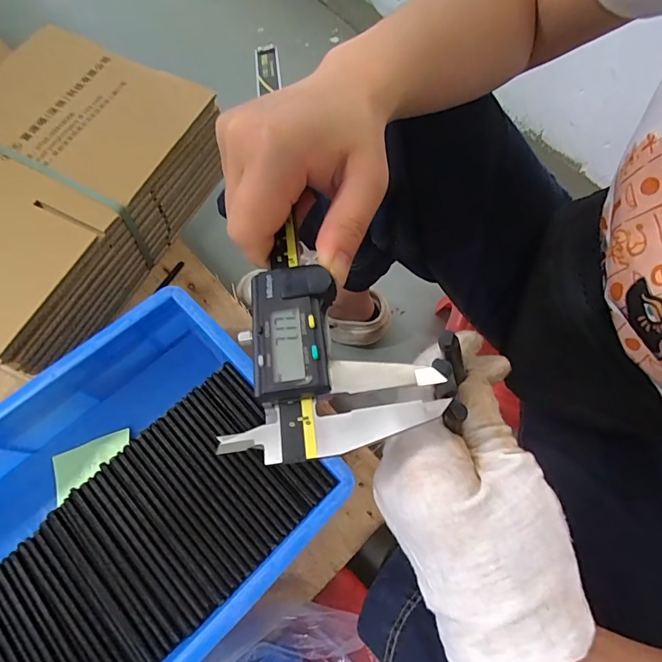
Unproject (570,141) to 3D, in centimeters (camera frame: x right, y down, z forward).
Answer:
(44.1, -34.9, 77.1)

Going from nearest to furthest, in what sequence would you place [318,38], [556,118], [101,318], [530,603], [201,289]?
[530,603]
[101,318]
[201,289]
[556,118]
[318,38]

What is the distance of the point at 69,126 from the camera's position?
1.671 ft

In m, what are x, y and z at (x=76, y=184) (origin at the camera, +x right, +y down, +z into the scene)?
(-0.309, -0.176, 0.489)

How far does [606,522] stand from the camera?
0.34m

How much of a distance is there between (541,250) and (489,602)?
1.016ft

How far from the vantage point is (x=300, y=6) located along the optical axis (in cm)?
104.7

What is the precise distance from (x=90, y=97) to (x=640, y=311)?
646 mm

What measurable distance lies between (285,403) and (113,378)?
0.42 meters

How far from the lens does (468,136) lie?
13.35 inches

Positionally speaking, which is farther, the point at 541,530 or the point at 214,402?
the point at 214,402

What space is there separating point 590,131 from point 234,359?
0.73m

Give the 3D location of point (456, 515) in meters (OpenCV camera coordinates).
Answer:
(0.044, 0.065, 0.141)

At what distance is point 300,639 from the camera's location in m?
0.42

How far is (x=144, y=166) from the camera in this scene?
59.9 cm

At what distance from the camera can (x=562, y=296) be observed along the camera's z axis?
0.37 m

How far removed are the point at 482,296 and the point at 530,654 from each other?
0.33 meters

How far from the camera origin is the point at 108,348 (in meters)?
0.44

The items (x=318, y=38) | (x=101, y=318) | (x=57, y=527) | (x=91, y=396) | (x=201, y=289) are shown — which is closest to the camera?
(x=57, y=527)

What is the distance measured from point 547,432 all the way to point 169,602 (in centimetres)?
38.5

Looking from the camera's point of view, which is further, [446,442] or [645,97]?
[645,97]

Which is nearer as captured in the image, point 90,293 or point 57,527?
point 57,527

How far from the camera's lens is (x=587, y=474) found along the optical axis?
352 mm
